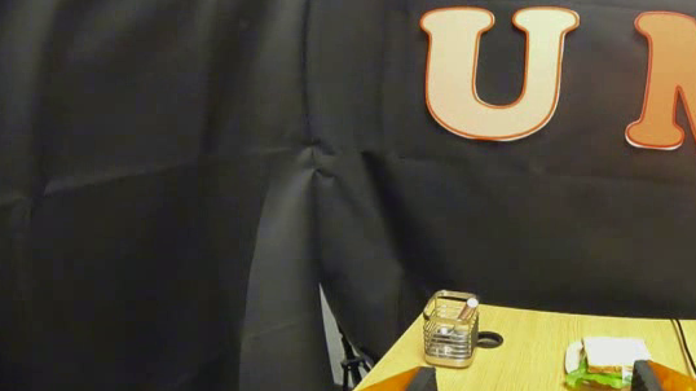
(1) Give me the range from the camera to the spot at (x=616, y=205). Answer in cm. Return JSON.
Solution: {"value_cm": 59.7}
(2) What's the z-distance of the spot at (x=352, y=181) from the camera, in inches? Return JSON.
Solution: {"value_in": 32.8}
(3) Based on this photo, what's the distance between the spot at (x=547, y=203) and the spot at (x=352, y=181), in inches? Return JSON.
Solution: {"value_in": 15.1}
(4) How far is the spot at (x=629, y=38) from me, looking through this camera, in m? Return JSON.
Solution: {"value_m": 0.527}
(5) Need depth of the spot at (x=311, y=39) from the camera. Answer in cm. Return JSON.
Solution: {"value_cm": 75.5}
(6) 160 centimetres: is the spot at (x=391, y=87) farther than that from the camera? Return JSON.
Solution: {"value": false}
